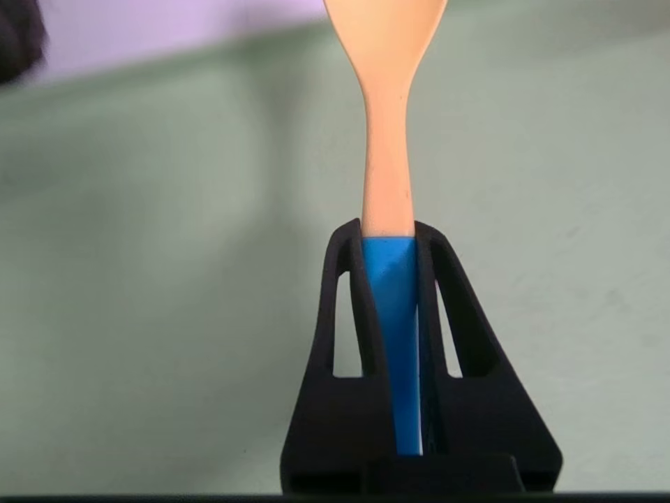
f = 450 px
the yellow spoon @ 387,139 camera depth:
12.1 cm.
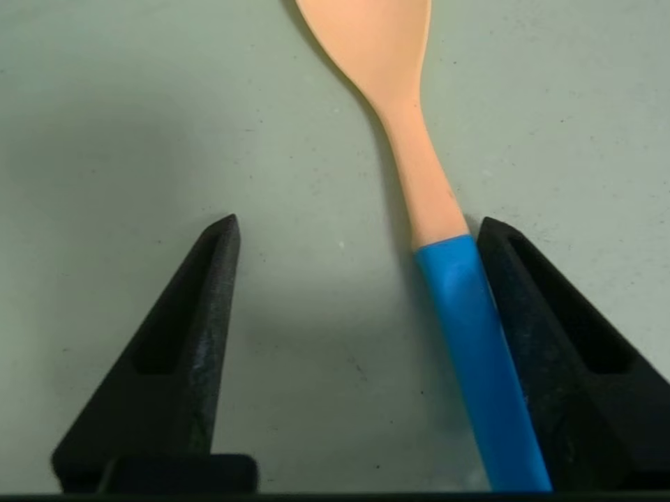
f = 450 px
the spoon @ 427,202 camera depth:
11.3 cm.
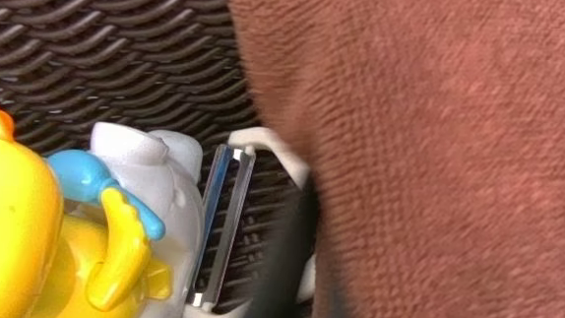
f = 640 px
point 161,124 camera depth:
22.4 cm.
